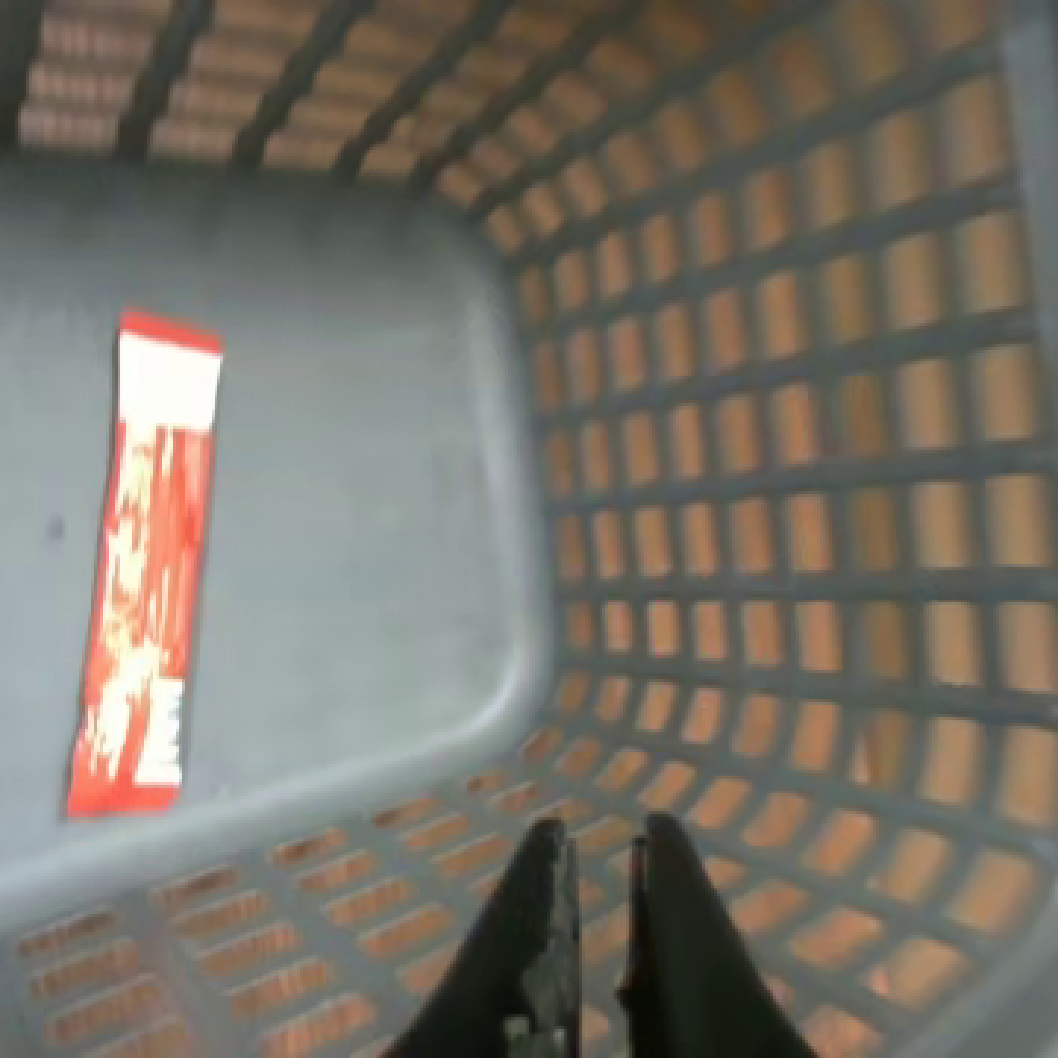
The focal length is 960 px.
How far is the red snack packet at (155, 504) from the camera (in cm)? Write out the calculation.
Real span ≈ 16.0 cm
Endpoints: (122, 812), (175, 324)
Apparent span = √((175 − 122)² + (812 − 324)²) = 491 px
Distance = focal length × real span ÷ apparent span = 960 × 16.0 ÷ 491 = 31.3 cm
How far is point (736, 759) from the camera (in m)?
0.34
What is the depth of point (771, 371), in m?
0.33
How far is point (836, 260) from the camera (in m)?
0.30
